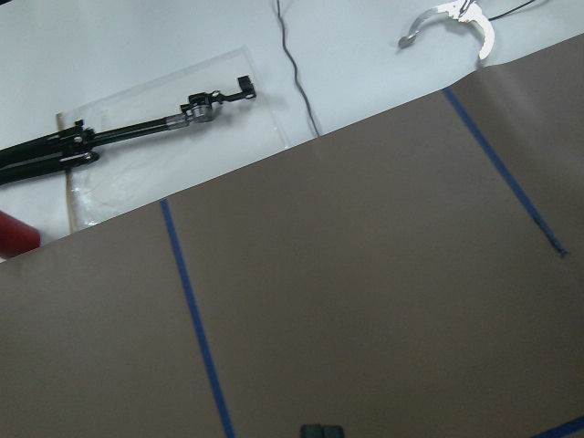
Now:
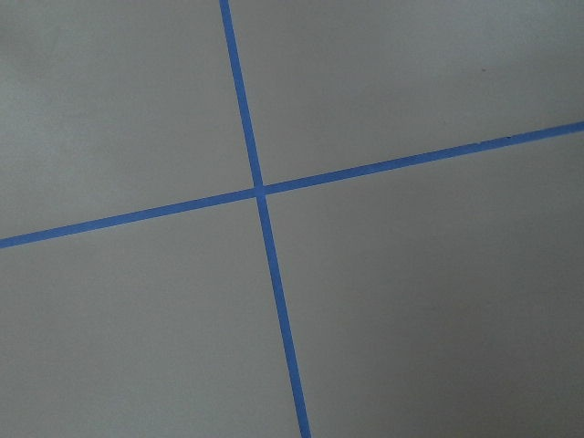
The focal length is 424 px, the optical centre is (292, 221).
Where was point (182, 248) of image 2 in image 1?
out of view
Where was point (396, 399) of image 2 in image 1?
out of view
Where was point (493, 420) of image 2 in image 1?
out of view
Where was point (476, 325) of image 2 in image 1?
out of view
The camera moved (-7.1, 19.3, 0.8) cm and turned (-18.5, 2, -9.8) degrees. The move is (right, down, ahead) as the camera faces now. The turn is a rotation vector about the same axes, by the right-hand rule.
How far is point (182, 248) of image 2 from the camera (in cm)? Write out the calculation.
In image 1: out of view, so can't triangulate
Depth ≈ 45.0 cm
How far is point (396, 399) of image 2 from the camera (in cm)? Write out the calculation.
In image 1: out of view, so can't triangulate
Depth ≈ 42.5 cm
